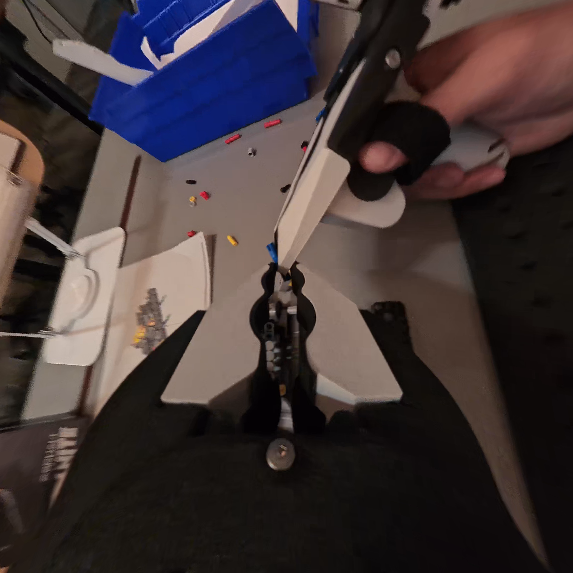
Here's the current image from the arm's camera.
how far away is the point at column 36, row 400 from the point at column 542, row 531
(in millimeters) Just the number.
613
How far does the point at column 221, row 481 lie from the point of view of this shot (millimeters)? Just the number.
46
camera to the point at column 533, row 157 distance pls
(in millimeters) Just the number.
160
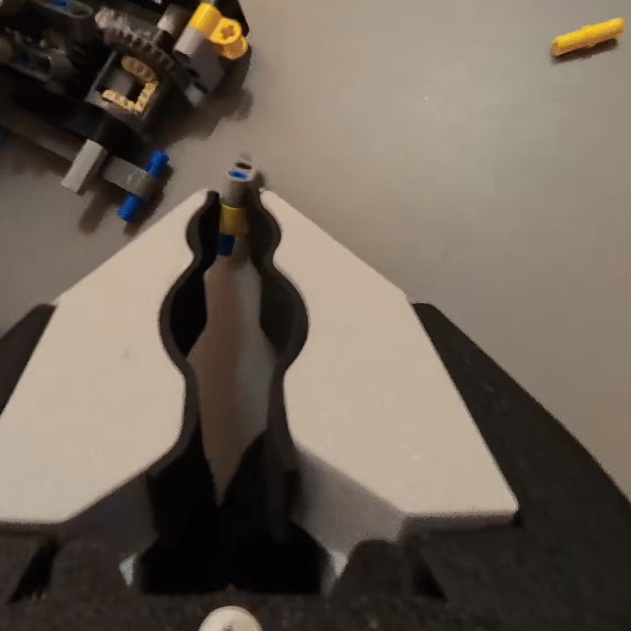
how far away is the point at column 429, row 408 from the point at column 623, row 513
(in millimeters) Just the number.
23
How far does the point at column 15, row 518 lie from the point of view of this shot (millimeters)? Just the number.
62
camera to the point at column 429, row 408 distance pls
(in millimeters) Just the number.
81
